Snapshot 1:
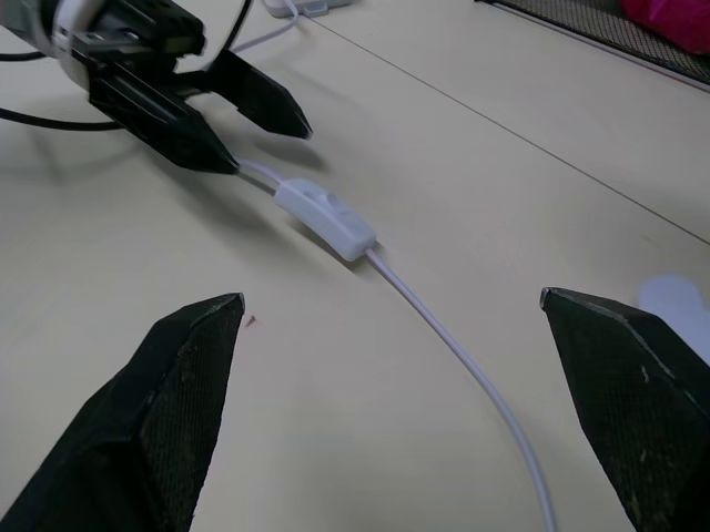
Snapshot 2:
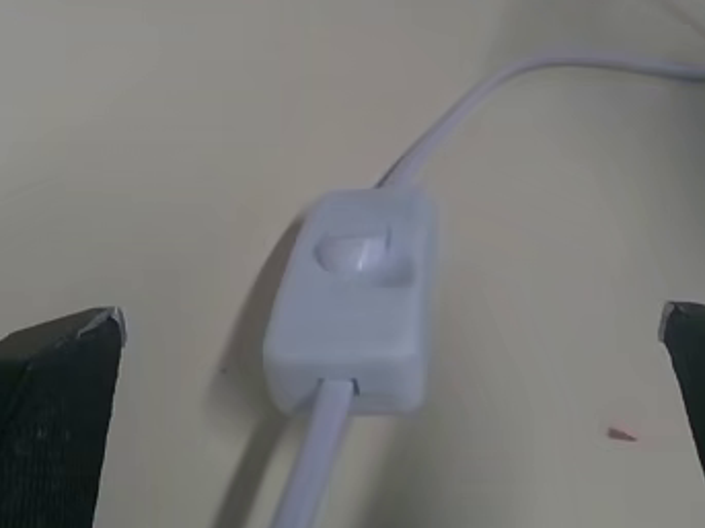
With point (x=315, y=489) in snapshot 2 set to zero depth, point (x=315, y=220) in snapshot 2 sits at 3.8 centimeters.
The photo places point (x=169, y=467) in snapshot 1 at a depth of 6.3 centimeters.
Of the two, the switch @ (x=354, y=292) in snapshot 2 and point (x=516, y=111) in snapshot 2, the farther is point (x=516, y=111) in snapshot 2.
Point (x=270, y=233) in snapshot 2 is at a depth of 17.4 centimeters.
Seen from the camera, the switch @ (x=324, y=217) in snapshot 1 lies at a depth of 22.2 centimeters.
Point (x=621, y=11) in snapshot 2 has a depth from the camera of 33.1 centimeters.
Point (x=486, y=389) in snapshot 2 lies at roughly 16.6 centimeters from the camera.
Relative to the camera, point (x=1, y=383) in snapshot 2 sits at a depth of 7.3 centimeters.
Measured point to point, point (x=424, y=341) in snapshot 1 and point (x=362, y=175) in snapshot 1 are 12.0 centimeters apart.
